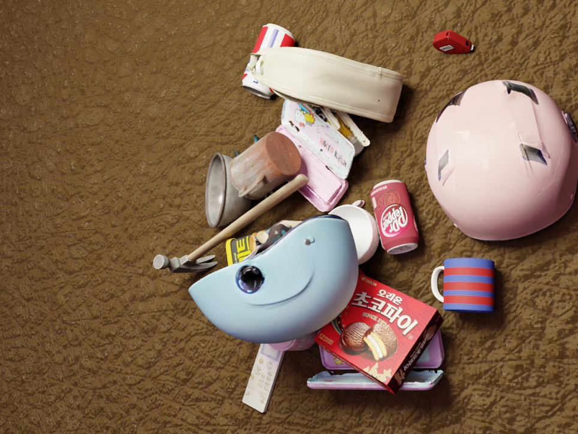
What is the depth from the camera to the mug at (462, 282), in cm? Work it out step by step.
Opposite edges: (430, 284), (494, 284)
Physical size across the line of sight: about 9.8 cm
Size in the image = 494 - 430 = 64 px
Focal length: about 550 px
Distance from the camera = focal length * physical size / size in the image = 550 * 9.8 / 64 = 84.2 cm
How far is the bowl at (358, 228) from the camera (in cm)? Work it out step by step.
Opposite edges: (337, 206), (369, 259)
Physical size across the line of sight: about 10.7 cm
Size in the image = sqrt((369 - 337)^2 + (259 - 206)^2) = 62 px
Distance from the camera = focal length * physical size / size in the image = 550 * 10.7 / 62 = 94.9 cm
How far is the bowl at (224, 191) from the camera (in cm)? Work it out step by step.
Opposite edges: (220, 153), (220, 227)
Physical size across the line of sight: about 14.5 cm
Size in the image = 227 - 153 = 74 px
Distance from the camera = focal length * physical size / size in the image = 550 * 14.5 / 74 = 107.8 cm
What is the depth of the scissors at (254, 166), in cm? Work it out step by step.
Opposite edges: (260, 139), (260, 199)
Physical size across the line of sight: about 12.0 cm
Size in the image = 199 - 139 = 60 px
Distance from the camera = focal length * physical size / size in the image = 550 * 12.0 / 60 = 110.0 cm
